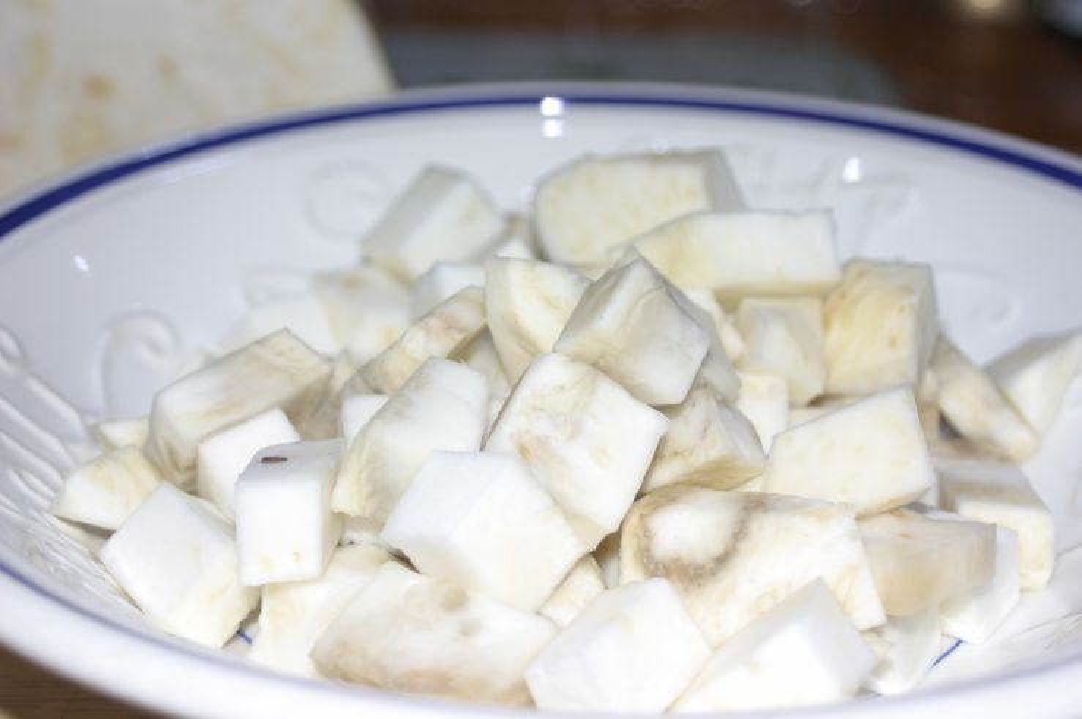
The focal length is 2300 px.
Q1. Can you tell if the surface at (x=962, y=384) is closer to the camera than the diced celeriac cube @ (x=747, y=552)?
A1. No

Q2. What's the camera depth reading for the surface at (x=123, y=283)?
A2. 39.4 cm

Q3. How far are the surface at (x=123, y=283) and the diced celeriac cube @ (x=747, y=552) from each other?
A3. 14.0 cm

